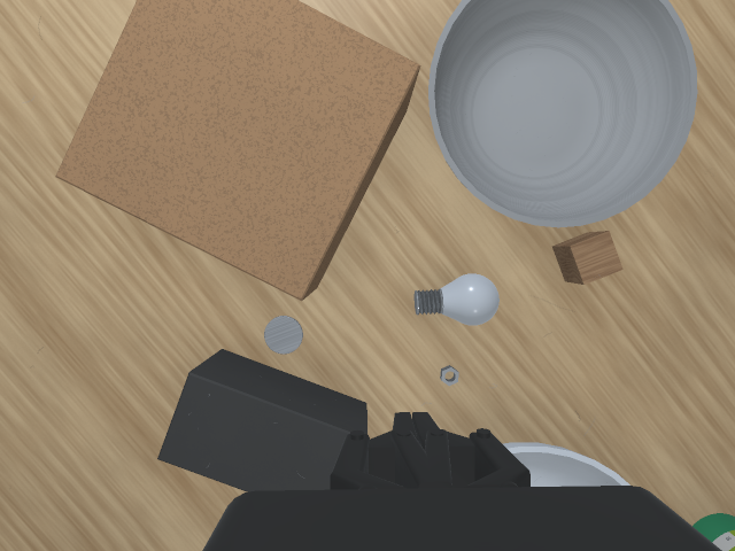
How far is the point at (20, 95) to the box located at (242, 130)? Answer in a sentence.
Answer:
distance from the point at (20, 95) to the box located at (242, 130) is roughly 15.9cm
Compute the depth of the block located at (258, 426) in camera coordinates. Answer in a sentence.
Answer:
By my estimate, the block located at (258, 426) is 20.5cm from the camera.
How far from the camera would you say the bulb located at (461, 300) is? Answer in a sentence.
Answer:
The range from the camera to the bulb located at (461, 300) is 22.5cm.
Which is closer to where the photo was taken from, the point at (666, 315) or the box located at (242, 130)? Answer in a sentence.
Answer:
Comparing the point at (666, 315) and the box located at (242, 130), the smaller distance from the camera belongs to the box located at (242, 130).
Looking at this photo, what's the depth of the point at (416, 85)? Answer in a sentence.
Answer:
Measured from the camera, the point at (416, 85) is 24.3cm away.
